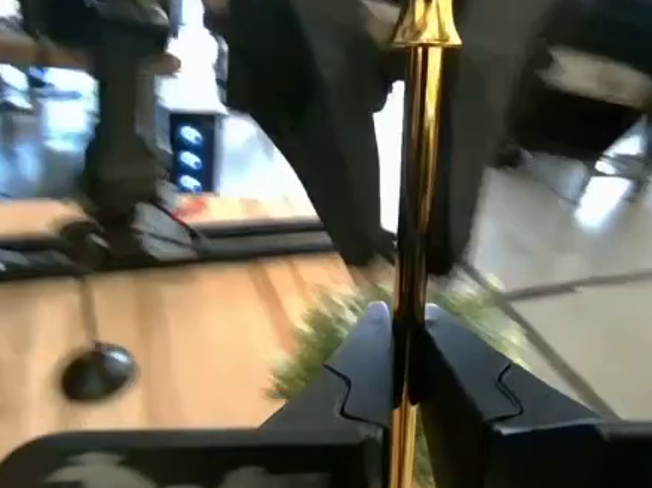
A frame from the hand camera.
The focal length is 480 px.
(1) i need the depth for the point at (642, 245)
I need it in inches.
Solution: 113.9 inches.
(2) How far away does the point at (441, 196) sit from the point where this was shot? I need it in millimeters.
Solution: 86 millimeters from the camera.
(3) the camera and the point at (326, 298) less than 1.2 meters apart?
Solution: yes
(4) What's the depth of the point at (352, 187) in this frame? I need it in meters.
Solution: Looks like 0.094 meters.
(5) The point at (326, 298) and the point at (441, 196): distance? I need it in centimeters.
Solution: It comes to 56.5 centimeters.
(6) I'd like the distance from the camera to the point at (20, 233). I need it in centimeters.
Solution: Roughly 64.1 centimeters.
